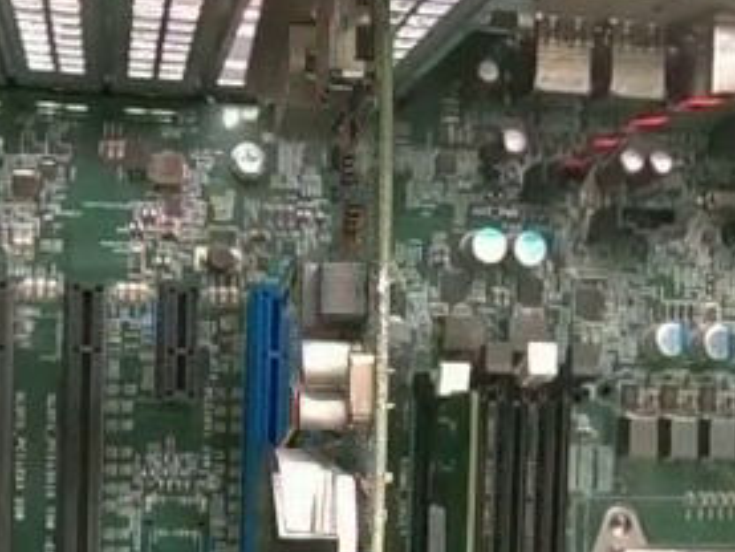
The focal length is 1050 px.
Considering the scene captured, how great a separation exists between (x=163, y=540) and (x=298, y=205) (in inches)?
3.22

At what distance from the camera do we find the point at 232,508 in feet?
0.76

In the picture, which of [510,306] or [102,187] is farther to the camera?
[510,306]

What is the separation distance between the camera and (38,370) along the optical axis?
0.732 feet

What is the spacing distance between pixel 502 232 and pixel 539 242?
11 mm

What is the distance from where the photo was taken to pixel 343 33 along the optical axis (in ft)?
0.48

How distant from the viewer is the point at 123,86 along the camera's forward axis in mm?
228

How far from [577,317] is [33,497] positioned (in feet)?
0.44

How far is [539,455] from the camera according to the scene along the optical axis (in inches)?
9.70

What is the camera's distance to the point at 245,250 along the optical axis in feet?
0.78

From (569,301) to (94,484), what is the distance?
0.12 metres

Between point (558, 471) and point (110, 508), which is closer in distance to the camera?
point (110, 508)

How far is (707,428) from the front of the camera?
257 millimetres

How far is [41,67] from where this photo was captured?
21.5cm

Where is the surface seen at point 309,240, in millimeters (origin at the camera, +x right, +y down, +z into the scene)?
(-14, -8, 241)

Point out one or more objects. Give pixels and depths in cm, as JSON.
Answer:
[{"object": "motherboard", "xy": [110, 548], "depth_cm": 22.3}]

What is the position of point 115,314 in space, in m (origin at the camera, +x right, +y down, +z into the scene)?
(-0.056, 0.009, 0.229)
